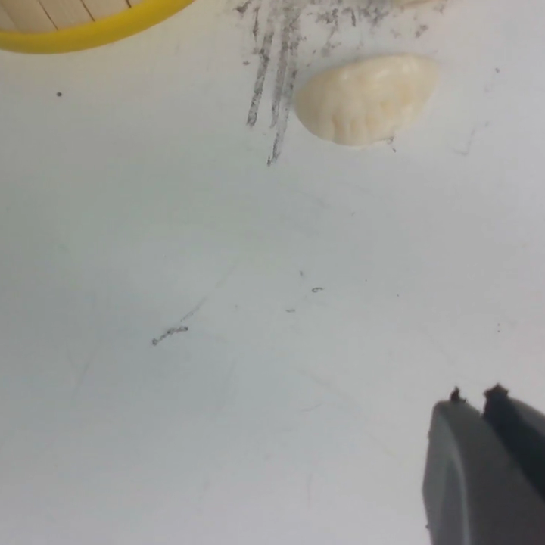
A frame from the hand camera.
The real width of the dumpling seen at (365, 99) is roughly 0.033 meters.
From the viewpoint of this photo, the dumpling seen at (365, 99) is 0.264 meters away.
